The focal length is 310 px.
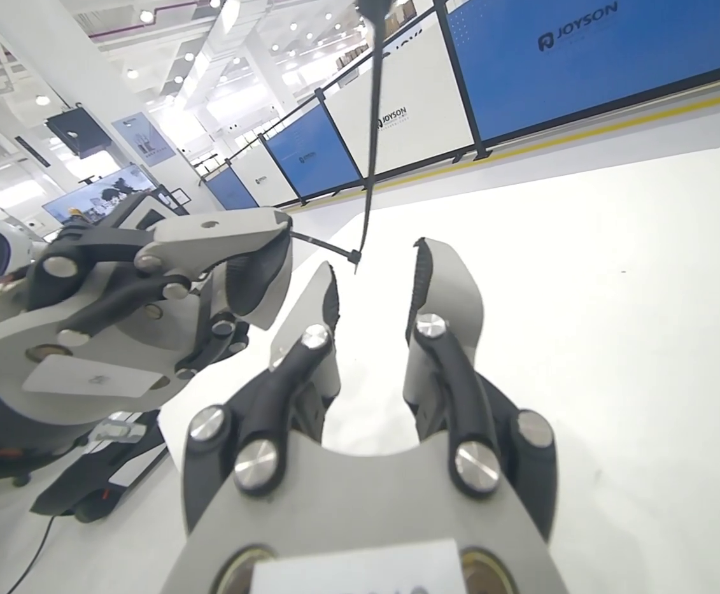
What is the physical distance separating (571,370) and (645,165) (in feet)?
1.043

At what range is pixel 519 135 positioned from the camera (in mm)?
2005

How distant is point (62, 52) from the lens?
12.377 feet

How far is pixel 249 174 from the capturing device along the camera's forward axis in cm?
406.3

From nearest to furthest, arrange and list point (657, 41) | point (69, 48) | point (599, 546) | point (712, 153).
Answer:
point (599, 546), point (712, 153), point (657, 41), point (69, 48)

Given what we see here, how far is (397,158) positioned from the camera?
2.669 meters

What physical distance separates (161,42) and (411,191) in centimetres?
665.4

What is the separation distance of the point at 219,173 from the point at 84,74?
7.081 ft

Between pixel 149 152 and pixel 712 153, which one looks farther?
pixel 149 152

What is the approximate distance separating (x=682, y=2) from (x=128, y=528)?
11.592ft

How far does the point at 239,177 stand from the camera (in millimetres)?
4269

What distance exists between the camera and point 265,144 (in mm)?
3443

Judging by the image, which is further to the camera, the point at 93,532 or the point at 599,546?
the point at 93,532

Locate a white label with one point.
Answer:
[353,584]

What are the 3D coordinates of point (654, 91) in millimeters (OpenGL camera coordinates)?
(1717, 1196, -1453)

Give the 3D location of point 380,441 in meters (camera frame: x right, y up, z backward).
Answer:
(0.020, -0.120, -0.252)

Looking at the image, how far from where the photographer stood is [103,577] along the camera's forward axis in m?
1.253

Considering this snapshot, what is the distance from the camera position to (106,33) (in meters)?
4.903
